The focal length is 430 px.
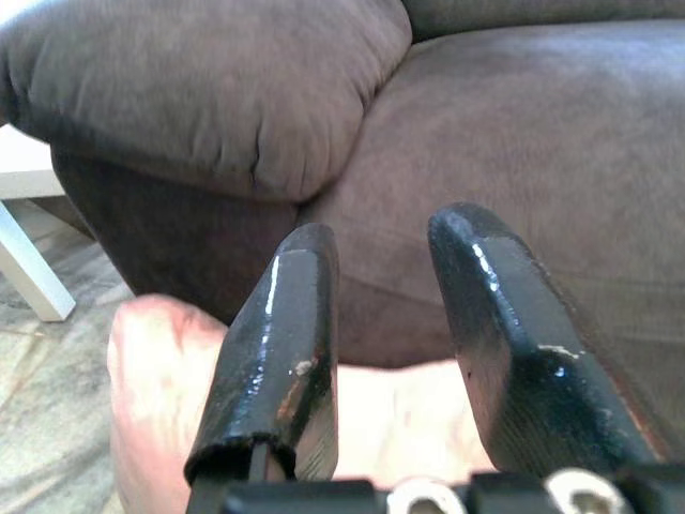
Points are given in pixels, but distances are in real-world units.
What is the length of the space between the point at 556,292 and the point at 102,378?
2.826ft

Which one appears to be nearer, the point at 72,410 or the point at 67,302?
the point at 72,410

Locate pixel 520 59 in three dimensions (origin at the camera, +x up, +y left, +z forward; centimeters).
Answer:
(19.2, -18.2, 43.7)

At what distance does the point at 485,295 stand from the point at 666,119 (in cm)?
35.3

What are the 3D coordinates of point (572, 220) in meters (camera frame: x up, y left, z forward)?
(0.019, -0.159, 0.296)

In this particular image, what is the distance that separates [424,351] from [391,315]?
0.04m

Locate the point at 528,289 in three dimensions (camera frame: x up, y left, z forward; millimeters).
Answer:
(-6, -27, 63)

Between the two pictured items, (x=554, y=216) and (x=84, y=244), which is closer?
(x=554, y=216)

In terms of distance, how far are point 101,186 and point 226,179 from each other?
15.0 cm

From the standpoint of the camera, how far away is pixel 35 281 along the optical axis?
2.666 feet

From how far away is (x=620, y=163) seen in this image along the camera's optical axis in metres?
0.30

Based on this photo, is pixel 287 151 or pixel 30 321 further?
pixel 30 321

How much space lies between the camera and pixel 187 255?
15.47 inches

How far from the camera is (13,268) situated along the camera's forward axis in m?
0.79

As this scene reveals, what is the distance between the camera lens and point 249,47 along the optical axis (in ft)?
0.91

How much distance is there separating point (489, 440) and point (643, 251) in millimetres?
273

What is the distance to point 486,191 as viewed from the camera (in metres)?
0.32

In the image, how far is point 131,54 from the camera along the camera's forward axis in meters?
0.26

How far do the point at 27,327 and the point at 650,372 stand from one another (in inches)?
40.90

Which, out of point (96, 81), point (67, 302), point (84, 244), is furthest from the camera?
point (84, 244)

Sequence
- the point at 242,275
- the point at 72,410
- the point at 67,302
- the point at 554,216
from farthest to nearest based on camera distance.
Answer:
the point at 67,302
the point at 72,410
the point at 242,275
the point at 554,216

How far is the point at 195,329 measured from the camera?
395mm

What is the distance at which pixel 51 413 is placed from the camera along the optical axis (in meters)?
0.71
